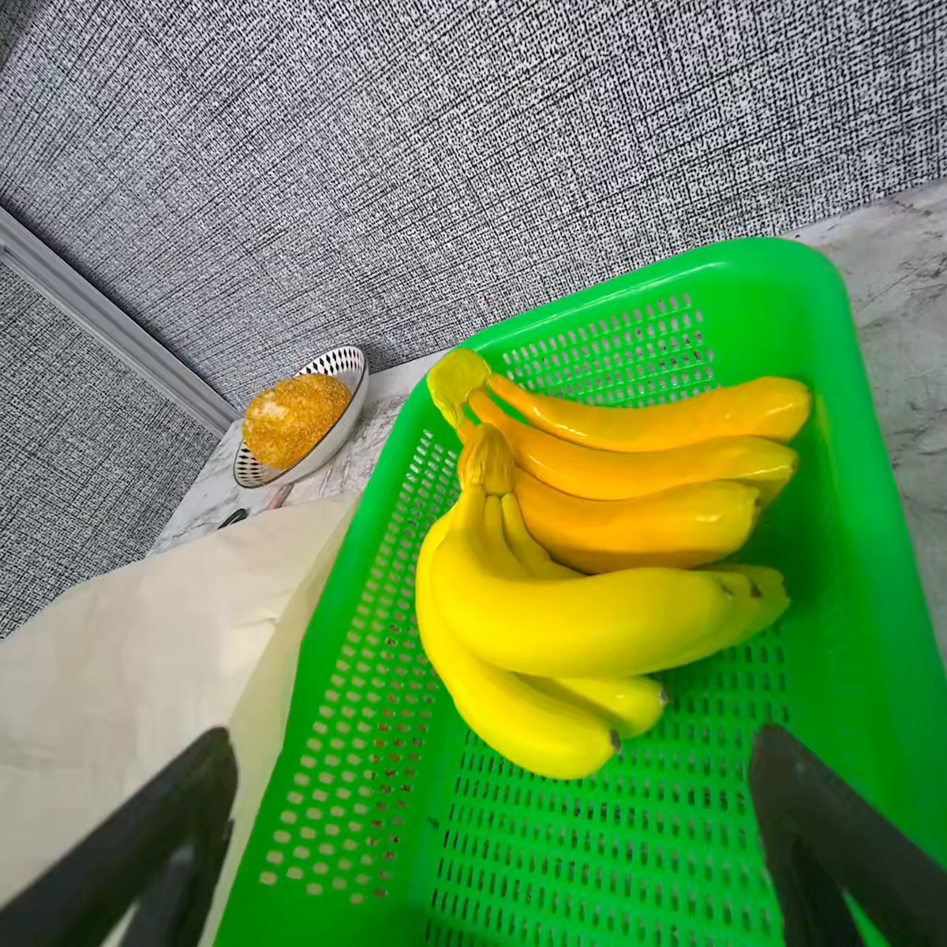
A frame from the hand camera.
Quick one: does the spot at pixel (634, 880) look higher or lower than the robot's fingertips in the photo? lower
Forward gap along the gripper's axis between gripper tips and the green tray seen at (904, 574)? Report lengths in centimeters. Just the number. 6.8
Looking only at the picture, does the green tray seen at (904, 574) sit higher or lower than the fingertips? higher
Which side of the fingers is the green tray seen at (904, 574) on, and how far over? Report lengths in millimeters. right 124
